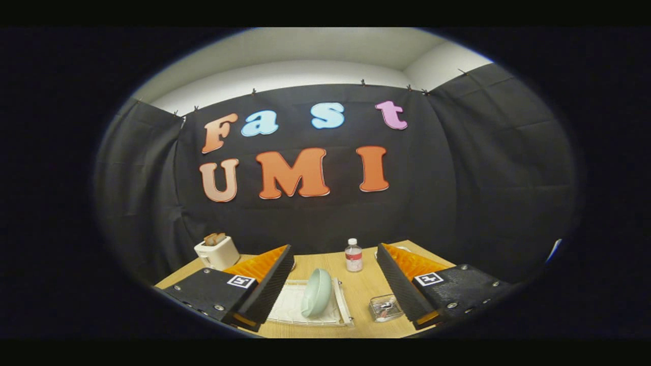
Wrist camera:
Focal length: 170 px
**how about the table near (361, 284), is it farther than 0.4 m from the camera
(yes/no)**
yes

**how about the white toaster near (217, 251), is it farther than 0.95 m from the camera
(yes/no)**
no

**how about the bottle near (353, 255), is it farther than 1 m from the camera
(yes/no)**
no

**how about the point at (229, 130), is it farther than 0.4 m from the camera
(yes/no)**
yes

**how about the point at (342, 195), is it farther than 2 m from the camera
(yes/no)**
no

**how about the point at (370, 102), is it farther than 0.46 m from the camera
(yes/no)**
yes

